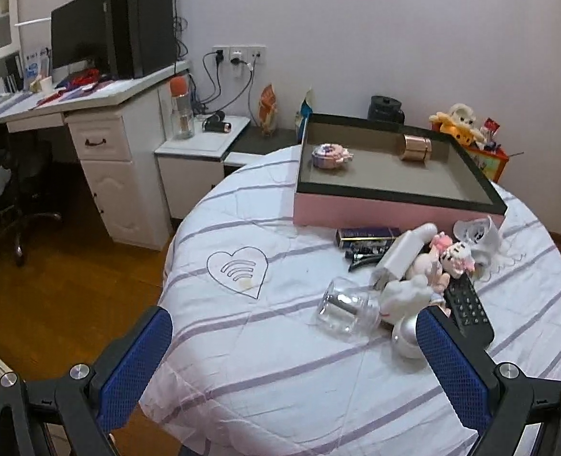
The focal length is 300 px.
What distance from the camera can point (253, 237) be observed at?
33.5 cm

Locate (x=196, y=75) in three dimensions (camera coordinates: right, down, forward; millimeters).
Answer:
(-406, -717, 1229)

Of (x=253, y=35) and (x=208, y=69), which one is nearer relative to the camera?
(x=253, y=35)

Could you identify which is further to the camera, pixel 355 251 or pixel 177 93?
pixel 177 93

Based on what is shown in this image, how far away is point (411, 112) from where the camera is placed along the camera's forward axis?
115.5 centimetres

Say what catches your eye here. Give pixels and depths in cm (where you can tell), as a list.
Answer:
- copper cylinder (416, 148): 46.0 cm
- office chair (11, 205)
- round table (299, 387): 20.9 cm
- small pink round box (331, 156): 43.0 cm
- pink tray (394, 210): 32.6 cm
- white desk (107, 109): 83.4 cm

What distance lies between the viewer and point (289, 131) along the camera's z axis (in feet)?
4.26

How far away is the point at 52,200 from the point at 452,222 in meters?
2.03

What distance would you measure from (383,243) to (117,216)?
47.07 inches

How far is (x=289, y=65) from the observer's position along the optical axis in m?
1.14

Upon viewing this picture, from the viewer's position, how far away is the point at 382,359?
0.743 feet

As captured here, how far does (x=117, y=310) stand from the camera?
1042 millimetres

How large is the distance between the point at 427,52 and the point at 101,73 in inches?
57.23

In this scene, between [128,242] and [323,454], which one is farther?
[128,242]

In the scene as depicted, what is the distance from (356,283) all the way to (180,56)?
136.6cm

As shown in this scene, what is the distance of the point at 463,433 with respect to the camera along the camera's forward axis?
16.2cm

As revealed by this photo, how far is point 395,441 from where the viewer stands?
0.17m

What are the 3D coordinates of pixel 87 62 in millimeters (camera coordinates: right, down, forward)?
(-1039, -869, 1137)
